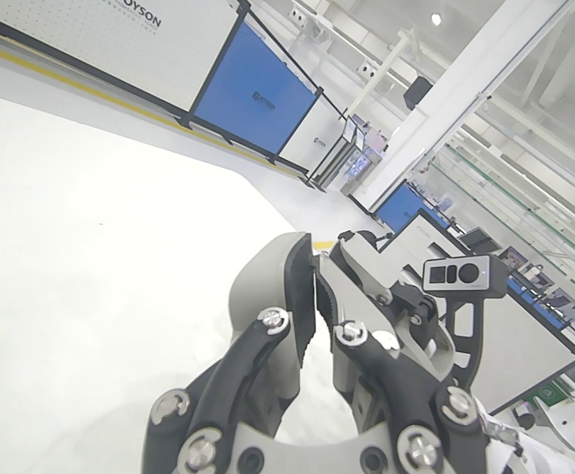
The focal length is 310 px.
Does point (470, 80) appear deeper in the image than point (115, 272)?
yes
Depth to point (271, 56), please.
Close to 8.2 feet.
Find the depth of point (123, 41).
It's 6.2 feet away.
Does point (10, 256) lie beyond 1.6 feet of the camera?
no
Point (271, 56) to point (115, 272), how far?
~8.8 feet
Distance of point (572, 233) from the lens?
Estimated at 13.6 feet.
